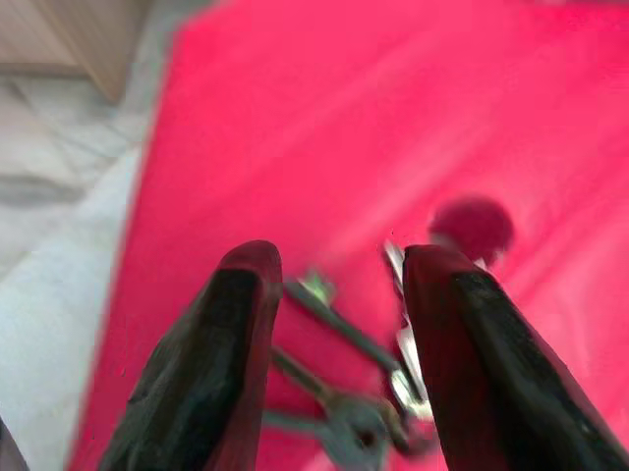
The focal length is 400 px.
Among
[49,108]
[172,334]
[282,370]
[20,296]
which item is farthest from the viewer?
[49,108]

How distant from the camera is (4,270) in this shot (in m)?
0.593

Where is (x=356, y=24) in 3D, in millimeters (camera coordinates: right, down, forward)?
(20, -96, 181)

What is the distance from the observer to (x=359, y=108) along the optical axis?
16.4 cm

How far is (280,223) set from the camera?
0.150 m

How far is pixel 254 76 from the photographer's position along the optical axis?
0.562 ft

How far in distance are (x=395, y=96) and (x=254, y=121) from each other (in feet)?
0.197

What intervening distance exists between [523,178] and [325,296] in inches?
3.55

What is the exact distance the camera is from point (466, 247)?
0.486 ft

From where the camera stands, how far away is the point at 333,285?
139mm

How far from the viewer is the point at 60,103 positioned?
0.739 meters

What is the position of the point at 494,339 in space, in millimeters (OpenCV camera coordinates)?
(28, 16, 60)

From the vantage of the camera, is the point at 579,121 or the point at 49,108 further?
the point at 49,108

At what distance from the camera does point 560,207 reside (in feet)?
0.486

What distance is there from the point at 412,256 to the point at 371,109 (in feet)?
0.295

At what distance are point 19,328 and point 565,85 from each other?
68.9 cm

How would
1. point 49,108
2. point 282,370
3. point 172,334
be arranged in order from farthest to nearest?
point 49,108, point 282,370, point 172,334

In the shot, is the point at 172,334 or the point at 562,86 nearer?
the point at 172,334

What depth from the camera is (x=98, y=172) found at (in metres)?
0.664

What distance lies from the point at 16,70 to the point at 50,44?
0.728 ft

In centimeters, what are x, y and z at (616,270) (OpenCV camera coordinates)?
(10.6, 1.3, 13.8)

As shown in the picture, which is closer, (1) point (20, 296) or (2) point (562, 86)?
(2) point (562, 86)
